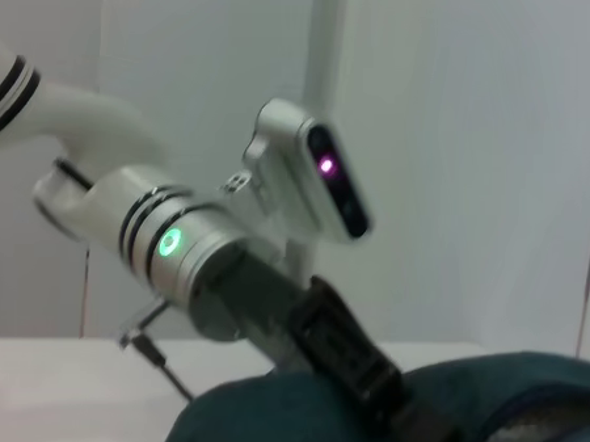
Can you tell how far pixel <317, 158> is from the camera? 0.590 m from the camera.
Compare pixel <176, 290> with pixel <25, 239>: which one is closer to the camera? The closer one is pixel <176, 290>.
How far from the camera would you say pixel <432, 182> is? Around 0.970 m.
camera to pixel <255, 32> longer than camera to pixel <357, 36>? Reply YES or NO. YES
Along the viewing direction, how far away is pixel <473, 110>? Roughly 0.874 m from the viewpoint.
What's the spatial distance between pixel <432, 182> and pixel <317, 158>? They're about 0.409 m apart.
